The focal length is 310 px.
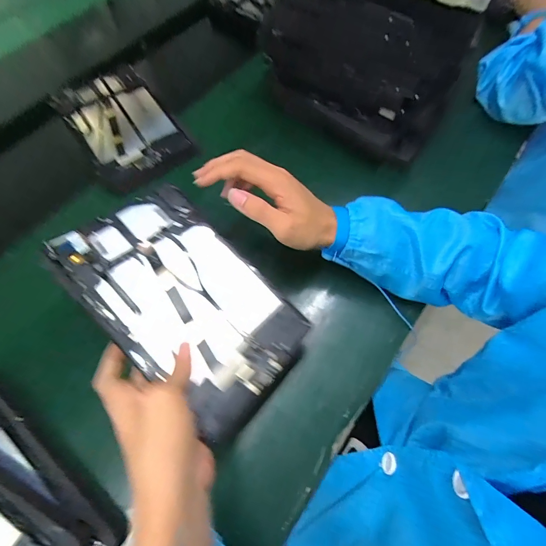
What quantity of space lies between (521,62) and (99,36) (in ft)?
4.303

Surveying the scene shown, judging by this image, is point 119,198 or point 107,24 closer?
point 119,198

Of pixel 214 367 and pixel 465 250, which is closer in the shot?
pixel 214 367

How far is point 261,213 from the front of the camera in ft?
1.088

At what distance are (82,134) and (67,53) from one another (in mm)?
990

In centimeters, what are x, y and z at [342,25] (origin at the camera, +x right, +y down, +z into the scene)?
(9.2, -32.3, 41.2)

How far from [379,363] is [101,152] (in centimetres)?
51.8

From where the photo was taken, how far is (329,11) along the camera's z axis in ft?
1.322

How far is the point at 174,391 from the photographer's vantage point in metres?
0.249

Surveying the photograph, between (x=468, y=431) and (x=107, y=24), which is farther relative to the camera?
(x=107, y=24)

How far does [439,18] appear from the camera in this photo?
0.362 meters

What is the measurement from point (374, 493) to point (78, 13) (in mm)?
1529

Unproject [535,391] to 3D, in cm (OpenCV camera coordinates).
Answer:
(20.5, 9.3, 24.5)

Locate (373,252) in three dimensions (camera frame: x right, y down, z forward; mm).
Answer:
(116, -24, 363)

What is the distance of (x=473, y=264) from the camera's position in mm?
372

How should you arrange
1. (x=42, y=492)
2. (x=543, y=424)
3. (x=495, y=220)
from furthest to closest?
(x=495, y=220) → (x=42, y=492) → (x=543, y=424)

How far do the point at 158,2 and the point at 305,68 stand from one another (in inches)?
37.05

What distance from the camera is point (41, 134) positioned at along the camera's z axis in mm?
469

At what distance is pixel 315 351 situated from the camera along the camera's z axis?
39.4 cm

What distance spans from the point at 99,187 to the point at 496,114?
2.141ft

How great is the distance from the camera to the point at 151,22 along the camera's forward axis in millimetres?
1102

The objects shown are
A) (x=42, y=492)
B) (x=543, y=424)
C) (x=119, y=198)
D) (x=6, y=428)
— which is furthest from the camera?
(x=119, y=198)

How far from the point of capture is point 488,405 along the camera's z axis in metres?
0.272
